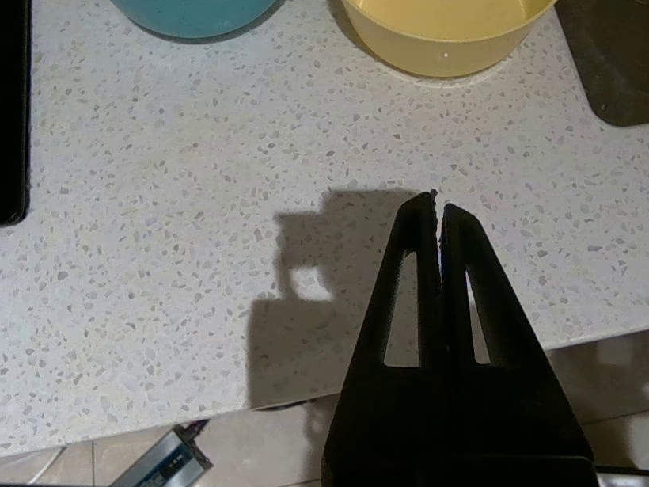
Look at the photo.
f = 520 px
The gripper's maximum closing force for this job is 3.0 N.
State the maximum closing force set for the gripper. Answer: 3.0 N
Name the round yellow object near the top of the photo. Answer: It is a yellow bowl.
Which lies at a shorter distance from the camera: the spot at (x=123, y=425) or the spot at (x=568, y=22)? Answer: the spot at (x=123, y=425)
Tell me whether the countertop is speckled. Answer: Yes, it is speckled.
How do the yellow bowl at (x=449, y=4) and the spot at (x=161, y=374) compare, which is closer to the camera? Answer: the spot at (x=161, y=374)
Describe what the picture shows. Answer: A black gripper reaches over a pale speckled countertop, with a yellow bowl and a teal rounded object partly visible at the top and a tiled floor below.
